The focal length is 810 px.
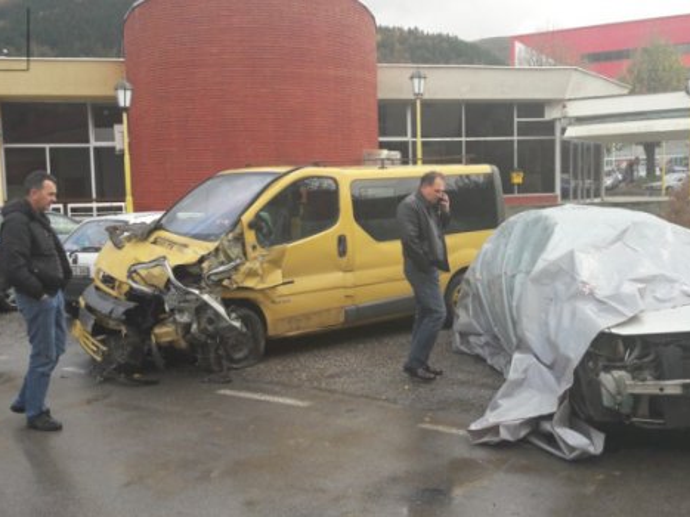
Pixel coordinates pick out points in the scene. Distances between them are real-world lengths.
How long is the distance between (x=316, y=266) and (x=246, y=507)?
3.81 meters

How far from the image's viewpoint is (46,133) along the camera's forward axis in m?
24.7

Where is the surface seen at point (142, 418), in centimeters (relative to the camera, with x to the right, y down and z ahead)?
(-151, 120, 617)

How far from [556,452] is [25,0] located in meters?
77.4

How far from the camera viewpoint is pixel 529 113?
27401 mm

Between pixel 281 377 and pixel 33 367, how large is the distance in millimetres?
2185

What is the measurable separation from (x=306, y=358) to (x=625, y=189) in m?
35.9

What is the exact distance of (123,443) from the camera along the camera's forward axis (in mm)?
5600

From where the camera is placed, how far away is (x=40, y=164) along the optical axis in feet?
81.7

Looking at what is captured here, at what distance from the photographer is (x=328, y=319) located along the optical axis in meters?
8.13

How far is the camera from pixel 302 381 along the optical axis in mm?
7110

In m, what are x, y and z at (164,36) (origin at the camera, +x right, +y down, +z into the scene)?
(-4.45, -5.51, 20.35)

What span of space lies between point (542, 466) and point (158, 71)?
17.8 metres

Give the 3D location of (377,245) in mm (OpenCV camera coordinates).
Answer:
(342, -132, 8442)

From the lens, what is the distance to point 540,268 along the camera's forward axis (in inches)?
231

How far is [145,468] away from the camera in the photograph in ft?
16.7

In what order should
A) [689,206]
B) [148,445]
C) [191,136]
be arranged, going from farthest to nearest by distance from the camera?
[191,136]
[689,206]
[148,445]

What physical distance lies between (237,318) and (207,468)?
2.47m

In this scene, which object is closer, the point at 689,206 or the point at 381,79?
the point at 689,206

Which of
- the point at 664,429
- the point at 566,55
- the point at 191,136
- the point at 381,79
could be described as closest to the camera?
the point at 664,429

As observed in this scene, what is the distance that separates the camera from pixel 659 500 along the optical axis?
170 inches

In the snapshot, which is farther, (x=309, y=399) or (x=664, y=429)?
(x=309, y=399)
